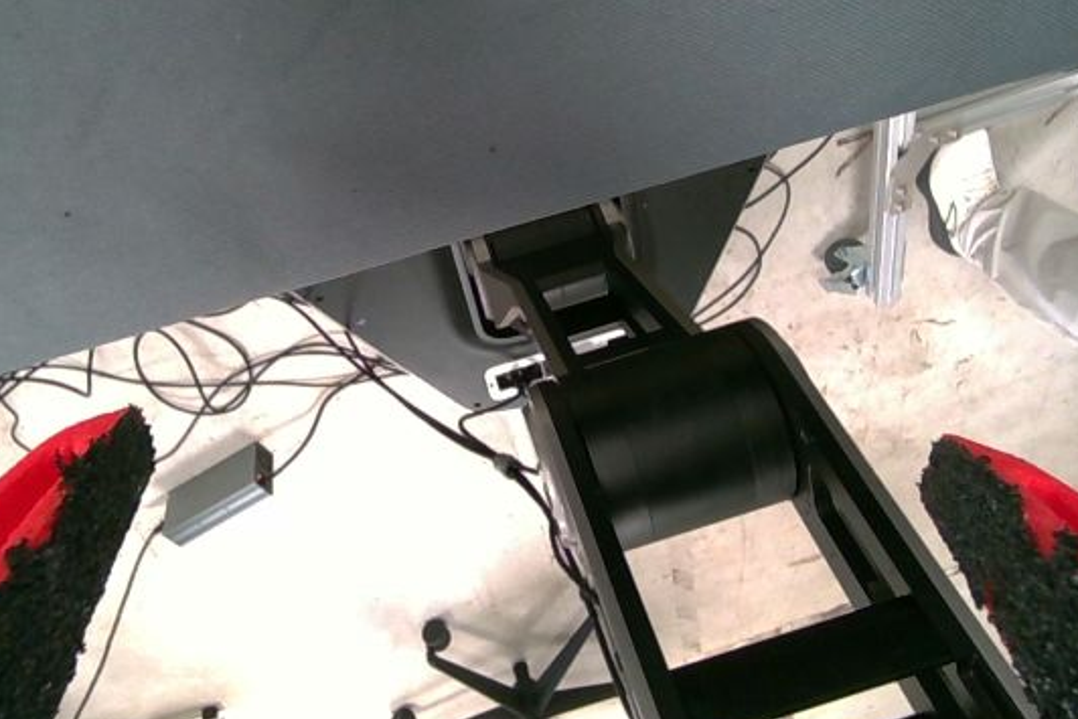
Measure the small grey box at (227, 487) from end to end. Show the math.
True span ≈ 22.4 cm
Opposite edges: (165, 523), (270, 463)
Span in pixels = √((270 - 165)² + (523 - 463)²) = 121 px
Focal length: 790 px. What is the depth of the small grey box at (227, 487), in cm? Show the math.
Distance from the camera = focal length · true span / span in pixels = 790 · 22.4 / 121 = 146.2 cm
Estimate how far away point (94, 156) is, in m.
0.19
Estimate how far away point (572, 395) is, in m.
0.51
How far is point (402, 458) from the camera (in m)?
1.49
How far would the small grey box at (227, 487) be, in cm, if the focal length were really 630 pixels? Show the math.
Distance from the camera = focal length · true span / span in pixels = 630 · 22.4 / 121 = 116.6 cm
